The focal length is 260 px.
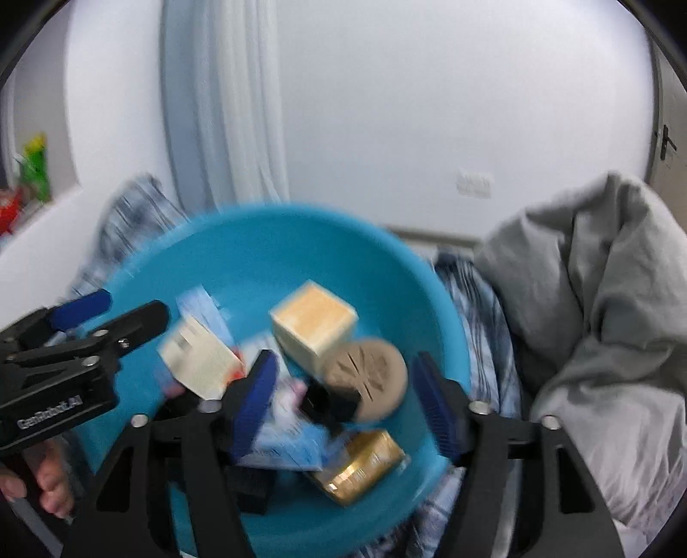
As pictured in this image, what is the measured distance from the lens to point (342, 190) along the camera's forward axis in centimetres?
120.7

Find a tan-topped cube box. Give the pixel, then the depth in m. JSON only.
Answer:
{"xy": [314, 320], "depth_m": 0.234}

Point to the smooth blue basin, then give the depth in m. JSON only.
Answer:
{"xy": [275, 245], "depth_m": 0.304}

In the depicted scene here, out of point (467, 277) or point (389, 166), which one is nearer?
point (467, 277)

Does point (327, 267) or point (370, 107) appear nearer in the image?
point (327, 267)

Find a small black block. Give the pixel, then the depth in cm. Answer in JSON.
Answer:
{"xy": [329, 401], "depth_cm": 18.4}

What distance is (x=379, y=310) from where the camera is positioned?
0.863 ft

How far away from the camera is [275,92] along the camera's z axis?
2.203ft

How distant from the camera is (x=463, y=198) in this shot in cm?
110.9

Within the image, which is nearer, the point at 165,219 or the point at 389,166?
the point at 165,219

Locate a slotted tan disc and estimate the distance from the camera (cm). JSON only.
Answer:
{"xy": [369, 380], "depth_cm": 21.7}

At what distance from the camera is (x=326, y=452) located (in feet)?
0.506

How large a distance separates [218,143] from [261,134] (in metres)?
0.165

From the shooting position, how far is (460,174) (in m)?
1.036

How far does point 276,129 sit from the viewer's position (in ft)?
2.437

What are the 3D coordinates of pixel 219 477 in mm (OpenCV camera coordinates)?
(-29, 45, 46)

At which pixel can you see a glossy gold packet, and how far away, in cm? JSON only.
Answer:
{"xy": [359, 468], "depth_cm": 12.6}

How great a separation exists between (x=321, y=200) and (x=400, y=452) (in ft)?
4.100

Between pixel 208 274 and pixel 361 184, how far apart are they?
1030mm

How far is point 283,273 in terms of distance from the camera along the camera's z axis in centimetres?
31.2

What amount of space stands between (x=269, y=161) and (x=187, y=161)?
0.266 metres

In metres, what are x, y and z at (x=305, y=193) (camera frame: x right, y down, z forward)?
(-0.183, -0.467, 1.244)
